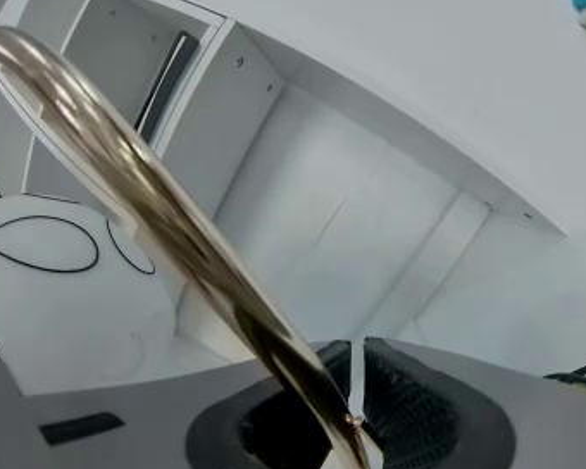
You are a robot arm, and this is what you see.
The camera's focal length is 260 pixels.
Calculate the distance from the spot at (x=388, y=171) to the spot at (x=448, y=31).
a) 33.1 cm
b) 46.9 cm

a

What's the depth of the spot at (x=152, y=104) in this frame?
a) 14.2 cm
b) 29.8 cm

b

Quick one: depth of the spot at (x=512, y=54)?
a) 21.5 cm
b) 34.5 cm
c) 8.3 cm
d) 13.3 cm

b

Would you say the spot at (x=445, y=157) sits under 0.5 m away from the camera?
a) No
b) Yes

b

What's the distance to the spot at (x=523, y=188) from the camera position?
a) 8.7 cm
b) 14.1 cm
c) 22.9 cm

c

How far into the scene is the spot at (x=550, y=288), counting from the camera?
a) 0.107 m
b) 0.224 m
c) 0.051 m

b

